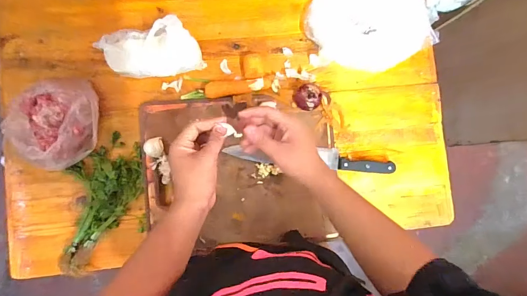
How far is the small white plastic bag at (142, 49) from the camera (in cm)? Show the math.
Edges: (109, 67), (196, 40)
True size ≈ 16.4 cm
Size in the image = √((196 − 109)² + (67 − 40)²) = 91 px
Focal length ≈ 330 px
Depth = focal length × true size / size in the image = 330 × 16.4 / 91 = 59.5 cm
